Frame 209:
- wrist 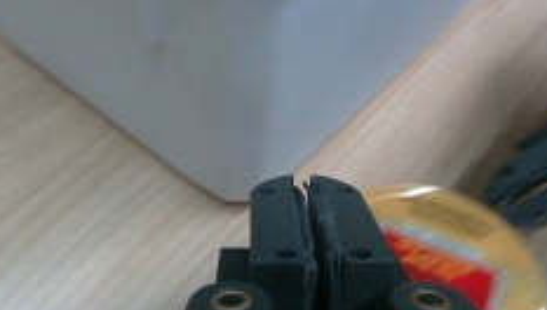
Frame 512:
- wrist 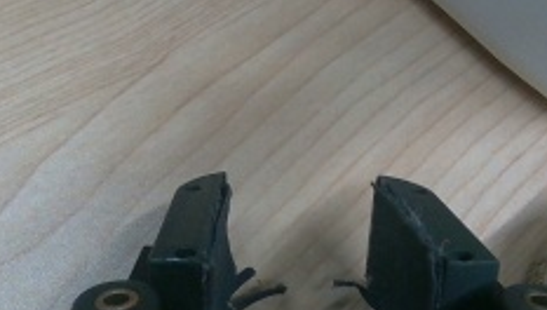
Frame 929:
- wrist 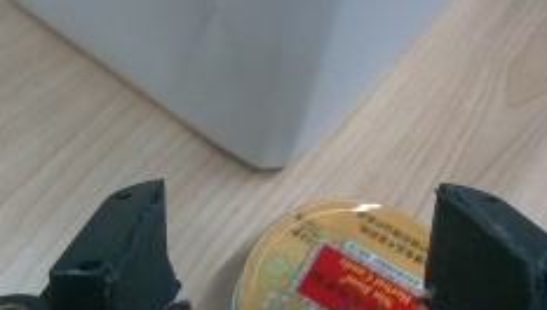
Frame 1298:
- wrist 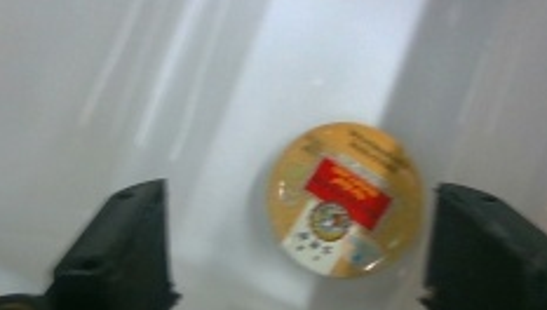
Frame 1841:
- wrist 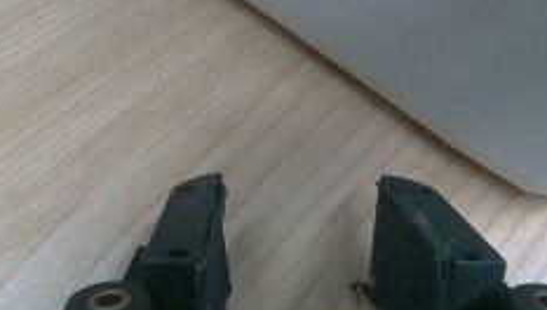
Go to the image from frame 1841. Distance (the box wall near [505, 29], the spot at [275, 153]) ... 5.6 cm
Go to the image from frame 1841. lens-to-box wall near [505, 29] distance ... 9.4 cm
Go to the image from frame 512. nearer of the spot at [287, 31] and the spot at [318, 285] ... the spot at [318, 285]
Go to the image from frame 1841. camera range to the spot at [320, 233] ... 11.4 cm
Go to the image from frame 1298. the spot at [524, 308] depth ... 7.5 cm
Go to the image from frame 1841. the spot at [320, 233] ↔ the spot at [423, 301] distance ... 4.2 cm
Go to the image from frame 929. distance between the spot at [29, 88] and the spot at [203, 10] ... 9.6 cm
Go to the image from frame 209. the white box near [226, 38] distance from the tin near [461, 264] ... 8.5 cm
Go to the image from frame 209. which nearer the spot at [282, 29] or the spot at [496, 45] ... the spot at [282, 29]
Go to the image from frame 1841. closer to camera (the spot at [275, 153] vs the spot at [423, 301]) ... the spot at [423, 301]
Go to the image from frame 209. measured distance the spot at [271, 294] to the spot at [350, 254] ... 1.4 cm
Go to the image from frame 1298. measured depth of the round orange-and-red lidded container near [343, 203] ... 24.0 cm
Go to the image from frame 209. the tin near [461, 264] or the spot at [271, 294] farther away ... the tin near [461, 264]
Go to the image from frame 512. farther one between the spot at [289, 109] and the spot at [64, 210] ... the spot at [289, 109]
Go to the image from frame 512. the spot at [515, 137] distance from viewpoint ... 13.5 cm
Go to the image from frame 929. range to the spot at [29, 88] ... 19.8 cm
